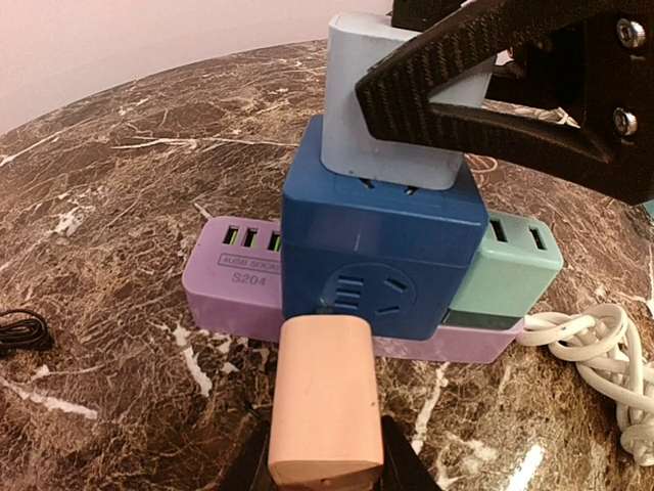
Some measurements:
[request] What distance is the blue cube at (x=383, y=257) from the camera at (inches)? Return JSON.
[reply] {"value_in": 3.9}
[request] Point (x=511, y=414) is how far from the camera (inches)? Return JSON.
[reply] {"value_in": 5.5}
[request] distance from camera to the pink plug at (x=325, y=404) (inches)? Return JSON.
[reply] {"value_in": 3.0}
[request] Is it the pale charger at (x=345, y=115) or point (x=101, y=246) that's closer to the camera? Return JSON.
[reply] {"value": "pale charger at (x=345, y=115)"}
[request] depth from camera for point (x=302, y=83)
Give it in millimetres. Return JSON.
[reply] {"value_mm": 385}
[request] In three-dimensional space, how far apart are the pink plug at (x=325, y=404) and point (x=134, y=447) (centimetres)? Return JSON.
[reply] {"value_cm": 10.1}
